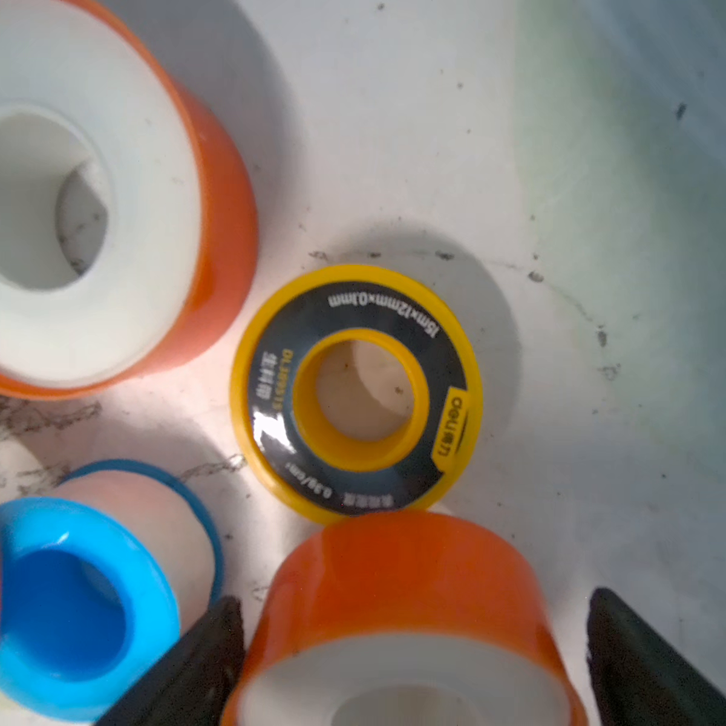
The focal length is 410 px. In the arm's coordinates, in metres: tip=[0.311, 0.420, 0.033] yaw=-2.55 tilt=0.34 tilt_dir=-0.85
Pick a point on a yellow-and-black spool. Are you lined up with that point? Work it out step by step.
Yellow-and-black spool: at (357, 393)
Where the gripper would land: (409, 561)
Error right in the picture ≈ -0.015 m
Error up in the picture ≈ 0.045 m
Picture right, in the arm's axes = (cos(yaw), sin(yaw)) = (cos(-2.55), sin(-2.55)) = (-0.830, -0.558)
Picture up, in the arm's axes = (-sin(yaw), cos(yaw)) = (0.558, -0.830)
Move = error right × picture right + error up × picture up = -0.015 × (-0.830, -0.558) + 0.045 × (0.558, -0.830) = (0.038, -0.029) m
Target = tip + move = (0.311, 0.420) + (0.038, -0.029) = (0.349, 0.391) m
Distance to move = √(0.038² + (-0.029)²) = 0.048 m
Lined up (within 0.02 m)? 0.048 ≥ 0.02, so no
